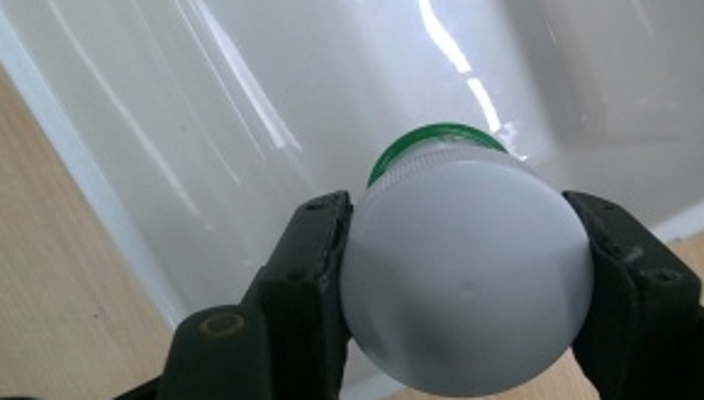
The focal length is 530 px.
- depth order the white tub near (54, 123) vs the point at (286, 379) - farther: white tub near (54, 123)
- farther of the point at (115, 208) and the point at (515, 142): point at (515, 142)
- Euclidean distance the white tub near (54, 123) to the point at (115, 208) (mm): 22
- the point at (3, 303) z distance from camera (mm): 274
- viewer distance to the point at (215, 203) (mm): 260
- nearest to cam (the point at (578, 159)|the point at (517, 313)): point at (517, 313)
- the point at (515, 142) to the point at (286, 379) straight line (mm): 202
